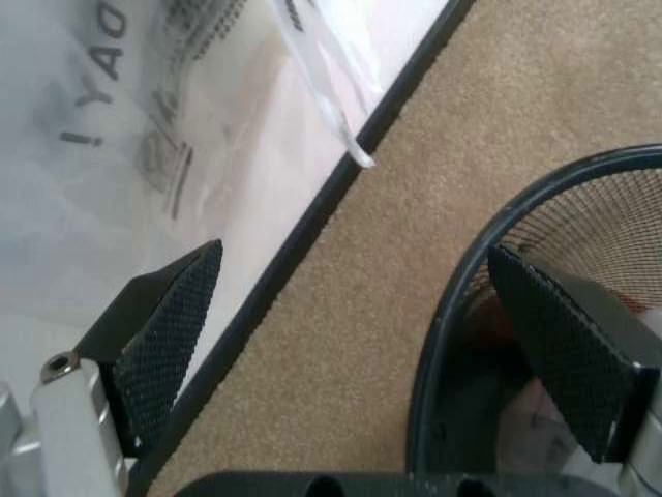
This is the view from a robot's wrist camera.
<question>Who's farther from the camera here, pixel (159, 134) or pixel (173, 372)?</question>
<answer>The more distant is pixel (159, 134).</answer>
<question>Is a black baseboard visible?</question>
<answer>Yep</answer>
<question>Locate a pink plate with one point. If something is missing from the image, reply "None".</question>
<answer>None</answer>
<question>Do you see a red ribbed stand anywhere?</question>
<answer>Nope</answer>
